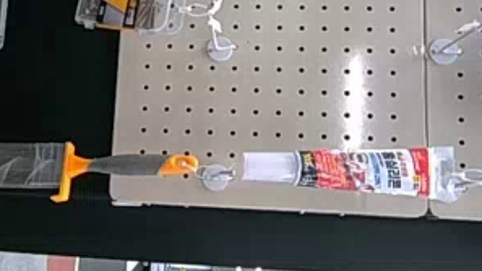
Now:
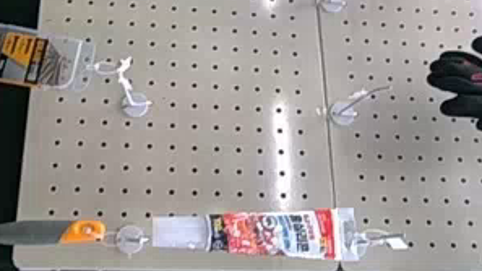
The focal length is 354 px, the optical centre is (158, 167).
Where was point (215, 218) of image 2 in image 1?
[304, 154]
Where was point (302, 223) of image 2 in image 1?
[395, 160]
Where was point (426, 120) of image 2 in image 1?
out of view
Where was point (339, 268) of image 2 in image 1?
[428, 212]
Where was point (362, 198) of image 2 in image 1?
[460, 142]
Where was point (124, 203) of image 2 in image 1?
[209, 144]
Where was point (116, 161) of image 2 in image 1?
[201, 104]
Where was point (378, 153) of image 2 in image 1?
out of view
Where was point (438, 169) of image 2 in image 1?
out of view
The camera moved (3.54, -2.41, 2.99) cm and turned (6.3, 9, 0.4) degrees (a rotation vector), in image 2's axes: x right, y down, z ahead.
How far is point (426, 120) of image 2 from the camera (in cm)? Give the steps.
Match in image 1: out of view, so can't triangulate
Estimated depth ≈ 49.1 cm
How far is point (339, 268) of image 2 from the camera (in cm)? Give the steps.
Match in image 1: (428, 212)
Lens distortion: small
Without the rotation = (428, 212) rotated by (-6.3, -9, -0.4) degrees = (353, 244)
Shift in y = 244 - 268 = -24 px
Pixels from centre = 244 - 167 = 77 px
Depth = (focal length * move down - pixels from centre * move ahead) / shift = (354 * (-2.41) - 77 * 2.99) / (-24) = (-853.14 - 230.23) / (-24) = -1083.37 / (-24) = 45.1 cm
